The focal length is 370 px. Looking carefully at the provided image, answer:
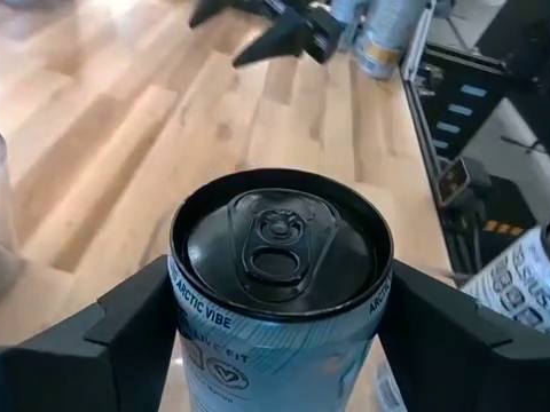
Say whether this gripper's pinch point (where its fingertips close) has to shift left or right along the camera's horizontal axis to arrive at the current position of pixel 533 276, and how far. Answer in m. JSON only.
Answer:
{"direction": "right", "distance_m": 0.104}

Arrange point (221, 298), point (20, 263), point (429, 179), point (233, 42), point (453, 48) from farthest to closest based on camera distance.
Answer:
point (453, 48) > point (233, 42) > point (429, 179) > point (20, 263) > point (221, 298)

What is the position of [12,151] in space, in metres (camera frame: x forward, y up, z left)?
(0.326, 0.051, 0.245)

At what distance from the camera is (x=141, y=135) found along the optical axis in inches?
15.29

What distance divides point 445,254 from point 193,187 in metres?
0.259

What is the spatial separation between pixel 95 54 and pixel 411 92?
0.493 metres

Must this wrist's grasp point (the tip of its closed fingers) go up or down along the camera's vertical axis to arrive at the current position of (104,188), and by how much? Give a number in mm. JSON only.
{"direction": "up", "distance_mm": 36}

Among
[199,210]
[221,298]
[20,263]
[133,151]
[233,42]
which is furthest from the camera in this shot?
[233,42]

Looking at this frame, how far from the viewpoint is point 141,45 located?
52.4 centimetres

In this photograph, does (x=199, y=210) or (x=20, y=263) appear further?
(x=20, y=263)

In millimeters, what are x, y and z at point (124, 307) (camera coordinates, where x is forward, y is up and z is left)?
(69, -20, 29)

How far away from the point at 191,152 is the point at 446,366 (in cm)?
35.1

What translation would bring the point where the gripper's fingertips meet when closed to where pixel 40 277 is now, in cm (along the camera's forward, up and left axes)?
(14.5, -3.2, 17.1)

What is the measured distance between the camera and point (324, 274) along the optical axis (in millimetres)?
88

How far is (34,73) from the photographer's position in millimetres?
414

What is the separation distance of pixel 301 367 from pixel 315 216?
38 millimetres

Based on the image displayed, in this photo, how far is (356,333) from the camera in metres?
0.081

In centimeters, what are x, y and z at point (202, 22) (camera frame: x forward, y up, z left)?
(39.6, 19.9, 7.9)

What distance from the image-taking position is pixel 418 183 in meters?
0.457

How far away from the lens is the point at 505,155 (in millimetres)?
2644

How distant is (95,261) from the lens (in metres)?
0.275

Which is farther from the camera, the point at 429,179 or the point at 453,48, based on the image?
the point at 453,48

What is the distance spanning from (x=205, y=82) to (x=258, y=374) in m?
0.471

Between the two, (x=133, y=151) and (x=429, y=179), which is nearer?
(x=133, y=151)

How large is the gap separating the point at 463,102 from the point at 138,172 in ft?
2.299

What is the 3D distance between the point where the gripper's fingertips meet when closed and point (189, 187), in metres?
0.262

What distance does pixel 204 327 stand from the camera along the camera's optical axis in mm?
80
